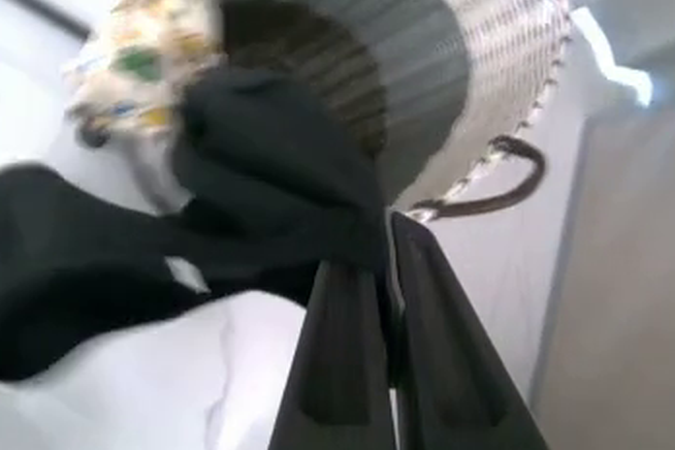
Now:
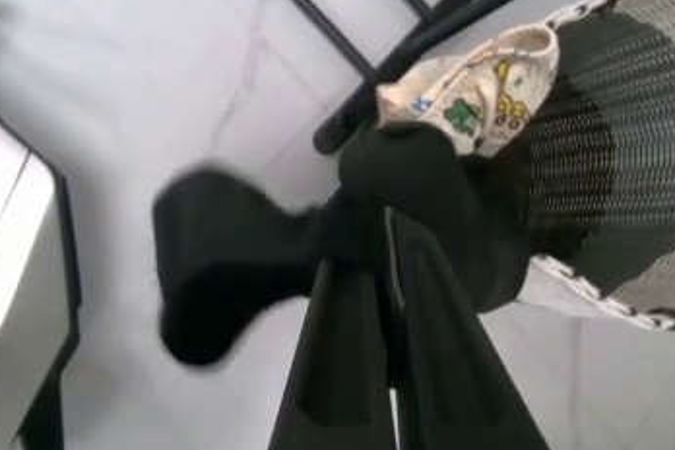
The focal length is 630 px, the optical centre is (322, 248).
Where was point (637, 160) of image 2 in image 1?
[402, 72]
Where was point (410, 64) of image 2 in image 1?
hidden
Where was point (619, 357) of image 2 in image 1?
[454, 262]
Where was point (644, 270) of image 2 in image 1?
[420, 172]
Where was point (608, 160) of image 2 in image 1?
[377, 80]
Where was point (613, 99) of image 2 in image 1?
[361, 20]
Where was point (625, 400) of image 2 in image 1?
[470, 299]
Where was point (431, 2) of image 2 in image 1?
out of view
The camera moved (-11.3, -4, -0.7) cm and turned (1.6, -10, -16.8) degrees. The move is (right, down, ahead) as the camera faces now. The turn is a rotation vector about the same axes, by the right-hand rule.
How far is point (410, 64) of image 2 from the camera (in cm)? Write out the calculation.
Same point in image 1: hidden, so can't triangulate
Depth ≈ 94.2 cm
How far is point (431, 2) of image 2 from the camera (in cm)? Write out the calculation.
Same point in image 1: out of view, so can't triangulate
Depth ≈ 98.8 cm
